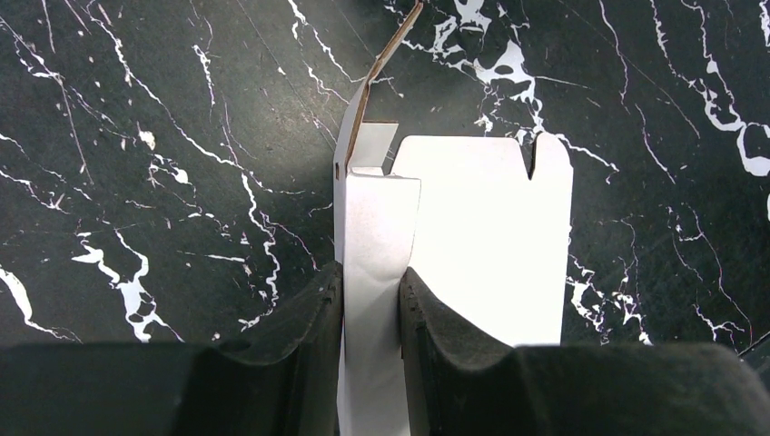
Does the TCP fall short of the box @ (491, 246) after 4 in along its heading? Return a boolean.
False
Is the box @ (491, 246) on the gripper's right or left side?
Going by the photo, right.
